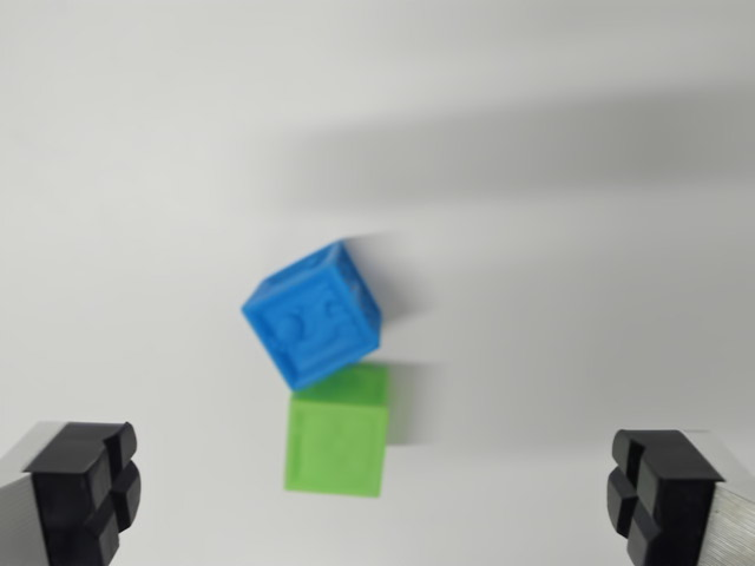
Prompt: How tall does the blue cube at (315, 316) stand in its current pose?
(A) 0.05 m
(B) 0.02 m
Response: (A) 0.05 m

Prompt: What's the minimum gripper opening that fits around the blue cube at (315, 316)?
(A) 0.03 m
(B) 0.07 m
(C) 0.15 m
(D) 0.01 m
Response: (B) 0.07 m

